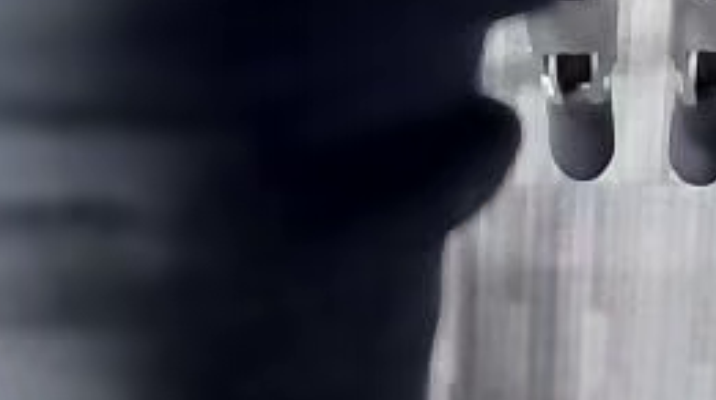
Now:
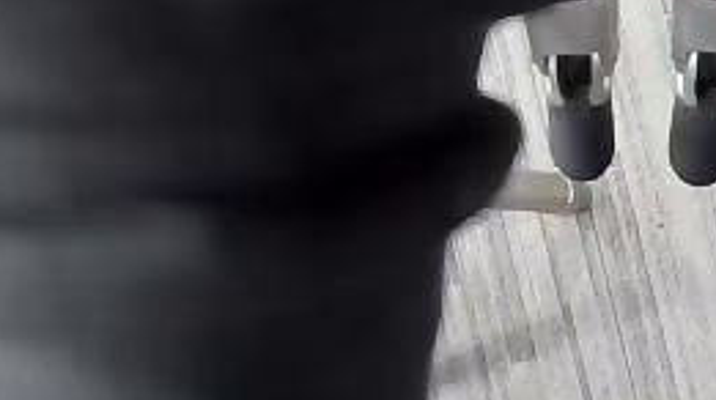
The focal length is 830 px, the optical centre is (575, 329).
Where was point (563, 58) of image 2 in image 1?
on the gripper
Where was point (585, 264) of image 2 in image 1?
out of view
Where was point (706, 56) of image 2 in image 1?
on the gripper
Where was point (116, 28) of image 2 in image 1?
on the gripper
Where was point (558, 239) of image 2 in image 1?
out of view
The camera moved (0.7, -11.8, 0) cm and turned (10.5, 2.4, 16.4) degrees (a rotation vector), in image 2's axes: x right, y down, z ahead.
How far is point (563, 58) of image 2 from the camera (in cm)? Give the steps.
Same point in image 1: it moves with the camera, so can't triangulate
Depth ≈ 14.7 cm
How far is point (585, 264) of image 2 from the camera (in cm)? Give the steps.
Same point in image 1: out of view, so can't triangulate
Depth ≈ 76.0 cm
